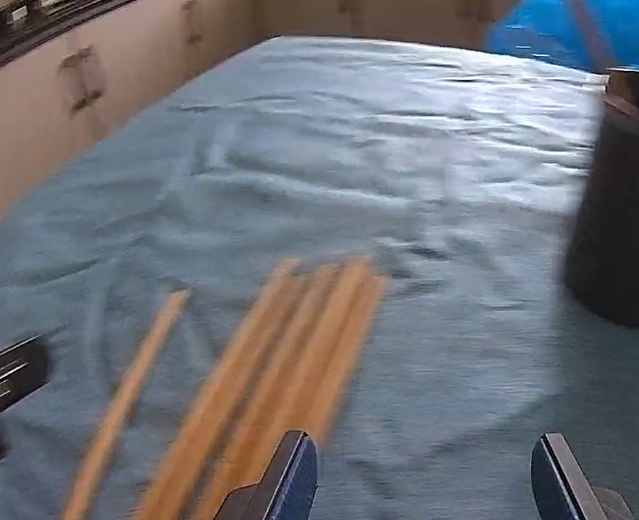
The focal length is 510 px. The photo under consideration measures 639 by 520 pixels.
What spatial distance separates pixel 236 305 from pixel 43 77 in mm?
982

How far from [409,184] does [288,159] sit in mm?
89

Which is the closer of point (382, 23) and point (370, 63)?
point (370, 63)

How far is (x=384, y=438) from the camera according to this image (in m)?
0.176

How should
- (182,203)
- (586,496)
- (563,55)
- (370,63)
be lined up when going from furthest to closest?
(563,55)
(370,63)
(182,203)
(586,496)

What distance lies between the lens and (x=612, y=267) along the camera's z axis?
194mm

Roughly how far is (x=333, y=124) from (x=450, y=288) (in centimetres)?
20.1

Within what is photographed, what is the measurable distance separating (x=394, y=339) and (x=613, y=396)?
3.79 inches

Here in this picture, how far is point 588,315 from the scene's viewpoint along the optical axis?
21.1 cm

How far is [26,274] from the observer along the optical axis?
11.01 inches

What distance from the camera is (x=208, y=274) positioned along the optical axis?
259 millimetres

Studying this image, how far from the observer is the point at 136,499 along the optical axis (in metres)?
0.165

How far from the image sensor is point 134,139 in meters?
0.407

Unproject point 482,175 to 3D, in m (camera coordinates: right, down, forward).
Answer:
(0.102, -0.055, 0.310)

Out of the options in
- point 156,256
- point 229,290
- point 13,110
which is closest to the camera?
point 229,290

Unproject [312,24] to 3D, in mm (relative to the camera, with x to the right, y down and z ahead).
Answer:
(-52, -766, 1530)

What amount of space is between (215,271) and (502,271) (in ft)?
0.481

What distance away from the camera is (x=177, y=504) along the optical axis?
162 mm

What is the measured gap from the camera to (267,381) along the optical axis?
0.656ft

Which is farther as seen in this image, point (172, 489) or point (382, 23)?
point (382, 23)

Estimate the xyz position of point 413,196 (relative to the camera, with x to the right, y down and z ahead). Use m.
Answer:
(0.055, -0.038, 0.297)

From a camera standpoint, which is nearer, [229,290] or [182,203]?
[229,290]

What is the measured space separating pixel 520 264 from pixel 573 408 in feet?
0.290
